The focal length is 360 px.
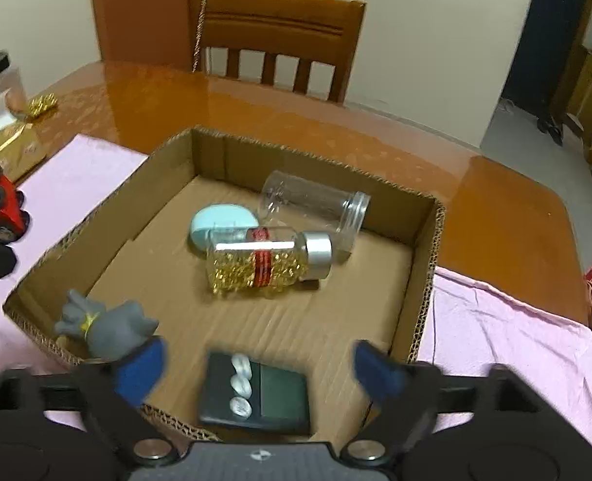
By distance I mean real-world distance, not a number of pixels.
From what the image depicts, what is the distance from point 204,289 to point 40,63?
135.0 centimetres

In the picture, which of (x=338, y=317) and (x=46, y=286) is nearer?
(x=46, y=286)

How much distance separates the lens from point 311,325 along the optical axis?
0.272 metres

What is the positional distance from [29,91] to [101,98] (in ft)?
2.976

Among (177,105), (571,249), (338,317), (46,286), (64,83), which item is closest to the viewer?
(46,286)

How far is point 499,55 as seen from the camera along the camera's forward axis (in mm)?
1487

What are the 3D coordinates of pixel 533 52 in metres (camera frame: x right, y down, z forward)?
(2.287, -1.791, 2.537)

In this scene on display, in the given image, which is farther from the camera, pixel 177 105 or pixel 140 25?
pixel 140 25

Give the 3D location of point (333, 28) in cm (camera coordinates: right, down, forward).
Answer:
(8.9, -44.5, 66.6)

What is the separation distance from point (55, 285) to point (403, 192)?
0.963 feet

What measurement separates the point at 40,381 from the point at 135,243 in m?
0.252

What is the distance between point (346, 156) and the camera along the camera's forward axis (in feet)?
1.474

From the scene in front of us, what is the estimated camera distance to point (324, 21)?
26.06 inches

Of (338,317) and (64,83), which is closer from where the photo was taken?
(338,317)

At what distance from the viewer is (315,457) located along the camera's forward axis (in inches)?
2.13

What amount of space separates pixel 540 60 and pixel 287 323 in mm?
3763

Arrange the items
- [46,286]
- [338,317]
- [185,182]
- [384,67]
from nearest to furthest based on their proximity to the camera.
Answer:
[46,286] → [338,317] → [185,182] → [384,67]

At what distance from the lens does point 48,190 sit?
359 millimetres

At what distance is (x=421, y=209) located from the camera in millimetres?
309

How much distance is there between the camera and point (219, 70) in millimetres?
2273

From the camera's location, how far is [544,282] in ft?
1.144

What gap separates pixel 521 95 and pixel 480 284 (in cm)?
356.9

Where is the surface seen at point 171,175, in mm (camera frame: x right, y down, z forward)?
(-120, -65, 336)
